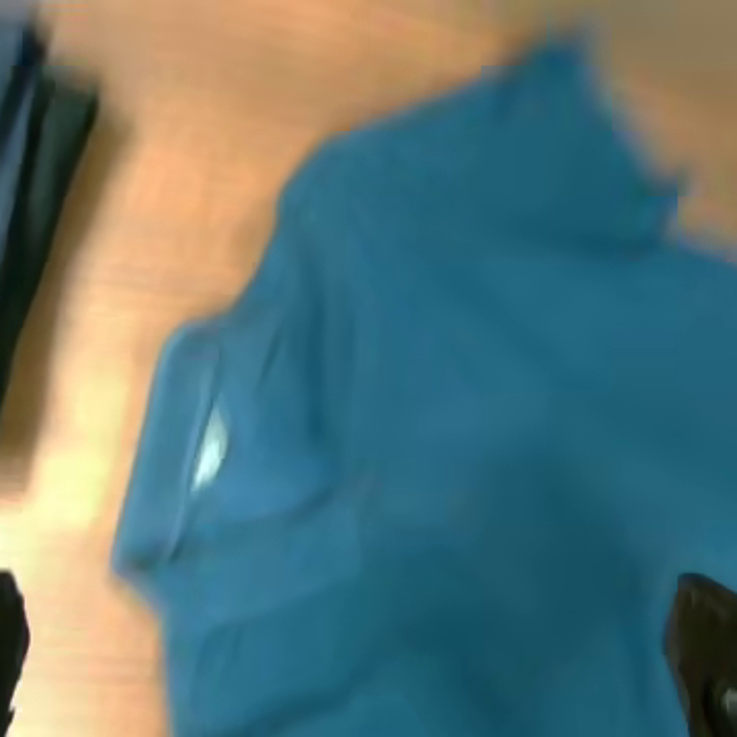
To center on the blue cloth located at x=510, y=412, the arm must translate right.
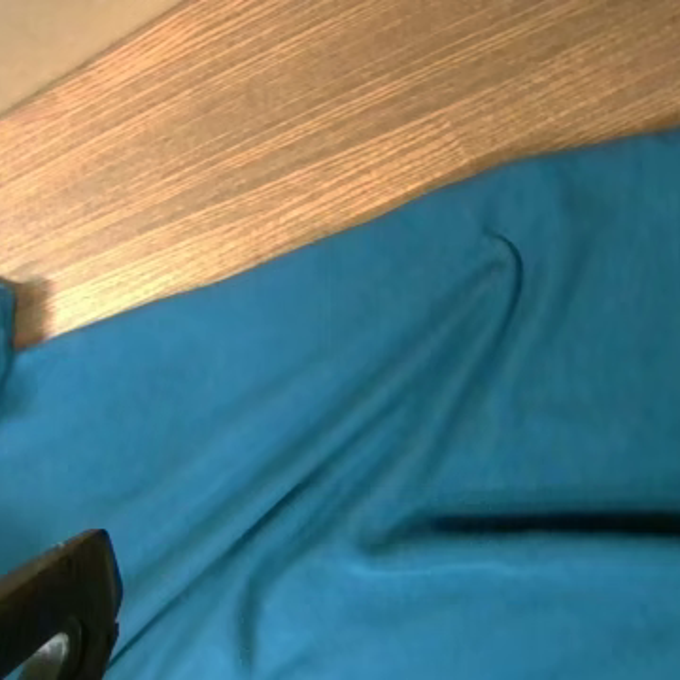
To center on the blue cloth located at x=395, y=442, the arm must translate left.
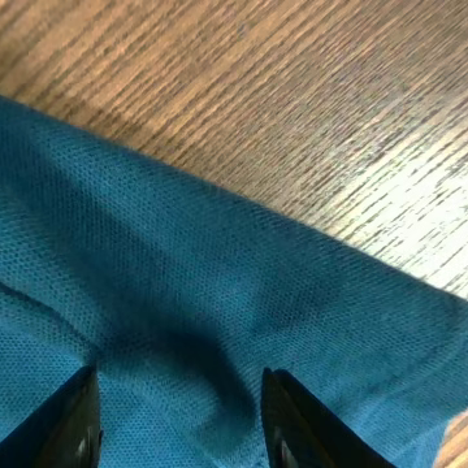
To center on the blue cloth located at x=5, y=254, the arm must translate left.
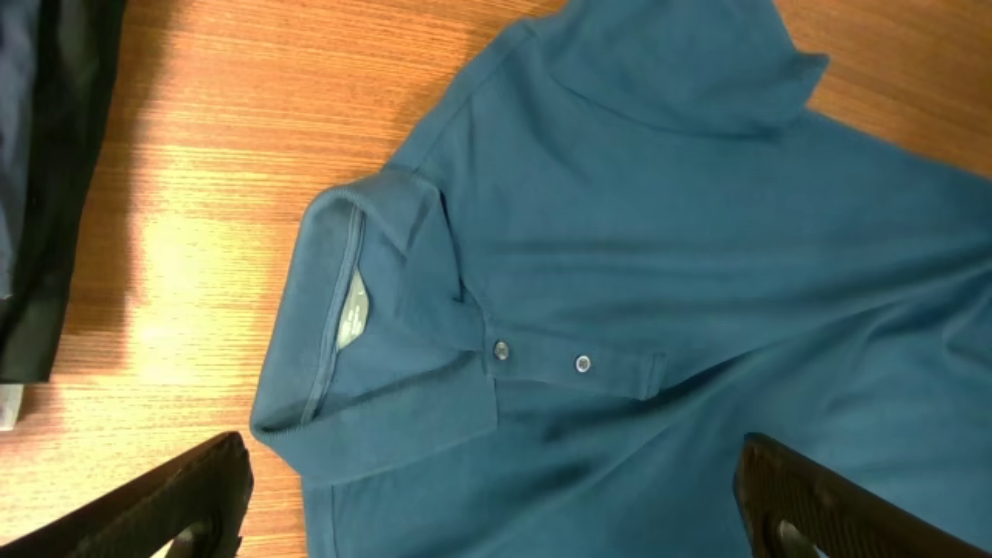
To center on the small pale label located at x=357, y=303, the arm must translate left.
